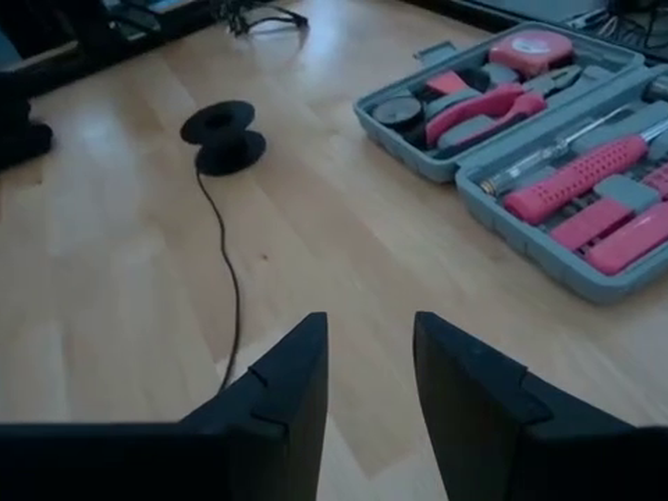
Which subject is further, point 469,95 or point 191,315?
point 469,95

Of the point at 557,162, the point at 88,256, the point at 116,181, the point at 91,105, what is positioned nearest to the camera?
the point at 557,162

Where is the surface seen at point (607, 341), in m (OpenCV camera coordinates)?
(0.136, 0.045, 0.224)

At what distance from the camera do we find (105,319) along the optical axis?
0.299 meters

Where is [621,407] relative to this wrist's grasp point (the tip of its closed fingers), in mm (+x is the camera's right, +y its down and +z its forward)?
(119, 51, 93)

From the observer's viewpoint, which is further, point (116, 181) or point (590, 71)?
point (116, 181)

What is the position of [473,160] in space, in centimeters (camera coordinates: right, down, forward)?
(9.2, -5.9, 29.9)

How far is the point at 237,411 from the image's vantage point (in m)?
0.060

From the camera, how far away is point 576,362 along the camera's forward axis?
0.220 m

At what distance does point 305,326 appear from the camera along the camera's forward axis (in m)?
0.096

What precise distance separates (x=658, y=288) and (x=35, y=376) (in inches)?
14.37

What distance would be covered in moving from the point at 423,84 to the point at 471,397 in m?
0.368

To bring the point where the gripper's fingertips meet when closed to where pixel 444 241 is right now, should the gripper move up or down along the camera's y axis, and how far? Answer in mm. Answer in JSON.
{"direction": "up", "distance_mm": 25}

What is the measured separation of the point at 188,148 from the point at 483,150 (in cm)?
27.2

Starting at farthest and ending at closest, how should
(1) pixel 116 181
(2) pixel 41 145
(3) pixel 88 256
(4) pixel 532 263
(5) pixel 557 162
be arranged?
(2) pixel 41 145, (1) pixel 116 181, (3) pixel 88 256, (5) pixel 557 162, (4) pixel 532 263

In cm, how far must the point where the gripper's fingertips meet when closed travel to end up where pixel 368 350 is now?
14.2

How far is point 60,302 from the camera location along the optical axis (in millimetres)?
318

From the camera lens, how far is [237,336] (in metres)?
0.269

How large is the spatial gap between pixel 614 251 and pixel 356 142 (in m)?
0.218

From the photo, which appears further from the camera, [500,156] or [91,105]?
[91,105]

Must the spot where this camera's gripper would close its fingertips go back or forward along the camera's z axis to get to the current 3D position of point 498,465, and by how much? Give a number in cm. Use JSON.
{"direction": "back", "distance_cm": 4.6}

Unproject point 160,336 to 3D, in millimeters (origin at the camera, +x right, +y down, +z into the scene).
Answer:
(-108, 53, 280)

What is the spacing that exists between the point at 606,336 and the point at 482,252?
0.264 ft

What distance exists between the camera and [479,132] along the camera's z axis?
325 mm

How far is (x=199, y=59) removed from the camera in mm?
576

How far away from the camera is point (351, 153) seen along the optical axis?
37.5 centimetres

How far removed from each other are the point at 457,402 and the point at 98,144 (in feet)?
1.630
